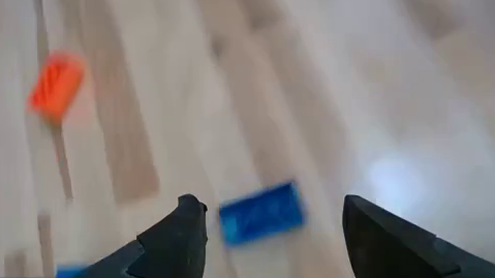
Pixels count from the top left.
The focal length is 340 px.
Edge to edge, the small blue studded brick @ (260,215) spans 0.034 meters.
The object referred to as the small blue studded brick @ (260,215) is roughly 0.068 meters long.
